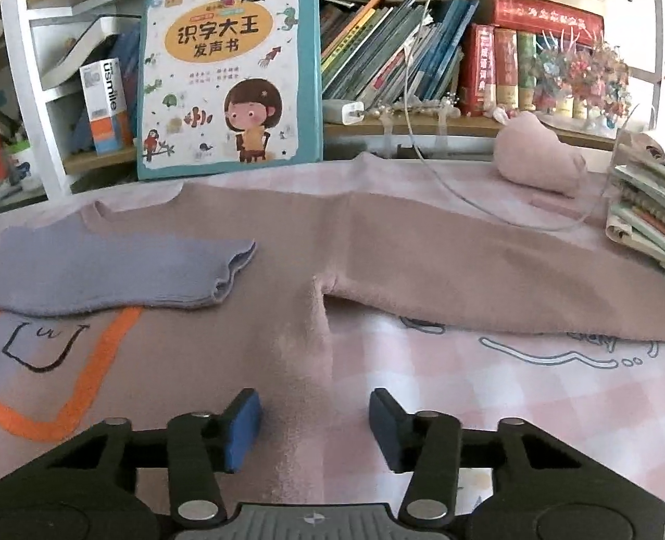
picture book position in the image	[231, 67]
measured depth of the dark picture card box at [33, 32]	Not in view
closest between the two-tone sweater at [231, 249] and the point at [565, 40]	The two-tone sweater at [231, 249]
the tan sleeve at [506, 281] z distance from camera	23.6 cm
